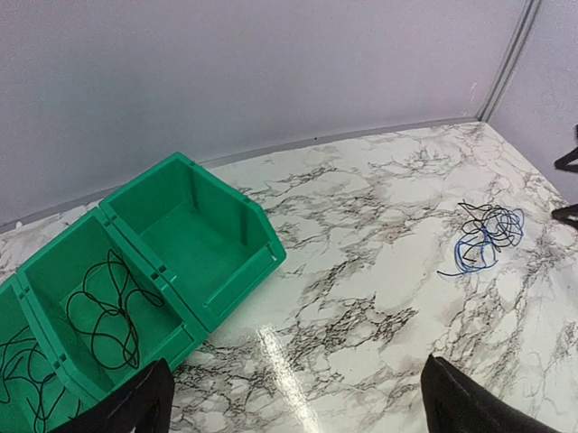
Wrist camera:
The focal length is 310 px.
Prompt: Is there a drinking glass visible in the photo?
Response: No, there is no drinking glass visible.

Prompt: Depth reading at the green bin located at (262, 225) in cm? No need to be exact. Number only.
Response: 31

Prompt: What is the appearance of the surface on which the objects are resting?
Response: White marble pattern with dark veining

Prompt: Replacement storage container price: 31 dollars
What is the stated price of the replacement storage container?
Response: 31 dollars

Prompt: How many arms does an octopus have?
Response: Eight arms

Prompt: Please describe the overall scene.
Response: Green open containers stand in a row on the left, and some of them hold dark cables. A bundle of black and blue cables lies on the right side of a marble-patterned surface. A plain pale wall or panel rises behind them, and dark gripper parts are visible at the edges of the view.

